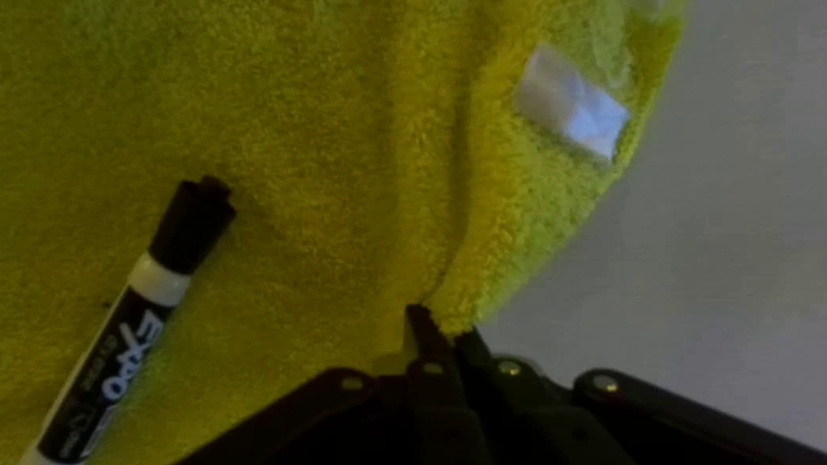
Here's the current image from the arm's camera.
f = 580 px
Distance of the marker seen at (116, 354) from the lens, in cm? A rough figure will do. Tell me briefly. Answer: The depth of the marker seen at (116, 354) is 17 cm.
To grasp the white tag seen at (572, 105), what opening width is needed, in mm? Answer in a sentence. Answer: The white tag seen at (572, 105) has a width of 16 mm.
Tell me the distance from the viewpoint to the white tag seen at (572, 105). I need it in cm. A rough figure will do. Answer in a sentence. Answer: The range from the camera to the white tag seen at (572, 105) is 14 cm.
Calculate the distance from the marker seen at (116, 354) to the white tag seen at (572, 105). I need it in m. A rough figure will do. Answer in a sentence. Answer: The distance separating the marker seen at (116, 354) and the white tag seen at (572, 105) is roughly 0.14 m.
